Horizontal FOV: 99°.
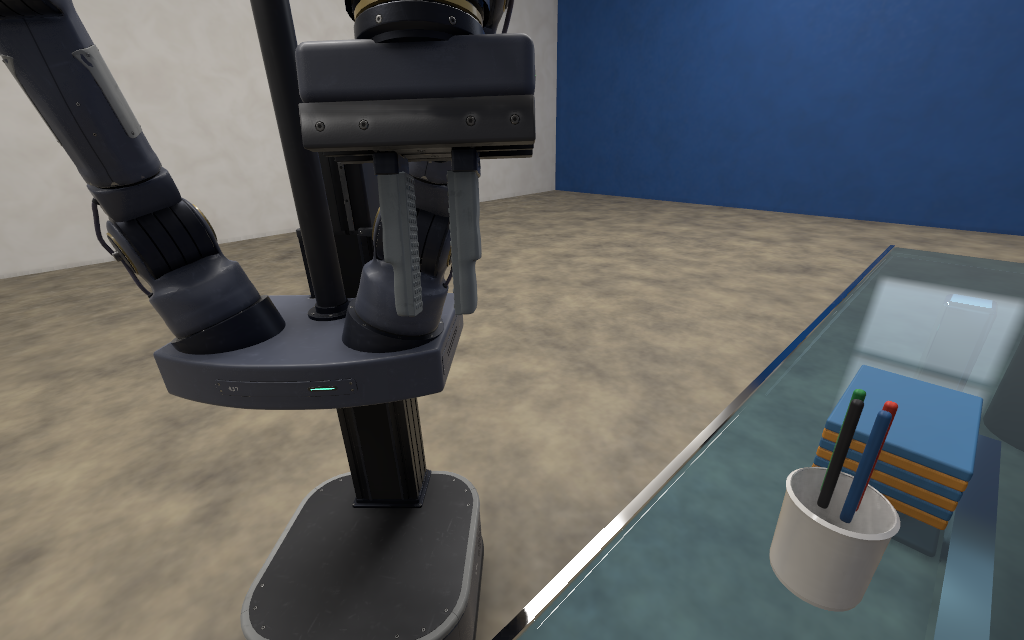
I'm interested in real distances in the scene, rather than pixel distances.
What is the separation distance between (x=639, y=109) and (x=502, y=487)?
23.316ft

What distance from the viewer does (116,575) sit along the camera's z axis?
1.25 m

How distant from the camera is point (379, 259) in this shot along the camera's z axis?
683 mm

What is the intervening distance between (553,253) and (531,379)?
2.39 metres

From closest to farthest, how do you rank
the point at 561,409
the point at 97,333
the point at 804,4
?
the point at 561,409 < the point at 97,333 < the point at 804,4

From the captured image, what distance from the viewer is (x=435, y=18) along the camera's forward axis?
7.53 inches

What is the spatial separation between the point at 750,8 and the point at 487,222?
431.9 cm

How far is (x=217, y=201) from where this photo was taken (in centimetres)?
497.9

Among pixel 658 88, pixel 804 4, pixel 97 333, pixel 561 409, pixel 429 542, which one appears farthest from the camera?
pixel 658 88

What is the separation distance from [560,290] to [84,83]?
295.1 cm

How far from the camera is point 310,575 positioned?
0.96 m

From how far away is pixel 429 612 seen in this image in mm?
880

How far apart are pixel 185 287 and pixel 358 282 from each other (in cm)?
29.3

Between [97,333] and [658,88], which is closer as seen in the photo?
[97,333]

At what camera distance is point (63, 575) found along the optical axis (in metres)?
1.25

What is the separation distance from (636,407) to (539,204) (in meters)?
5.70

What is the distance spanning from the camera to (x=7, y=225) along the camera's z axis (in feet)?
12.96

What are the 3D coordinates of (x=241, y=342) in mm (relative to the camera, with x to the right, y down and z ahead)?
(-431, 36, 695)

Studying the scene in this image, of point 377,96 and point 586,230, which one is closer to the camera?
point 377,96

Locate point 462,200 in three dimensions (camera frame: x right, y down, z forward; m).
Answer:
(-0.025, -0.061, 0.223)

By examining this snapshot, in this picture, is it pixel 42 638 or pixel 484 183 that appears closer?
pixel 42 638

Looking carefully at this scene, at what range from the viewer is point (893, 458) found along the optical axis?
1.508 ft

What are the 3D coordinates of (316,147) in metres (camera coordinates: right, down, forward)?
(-0.093, -0.082, 0.208)
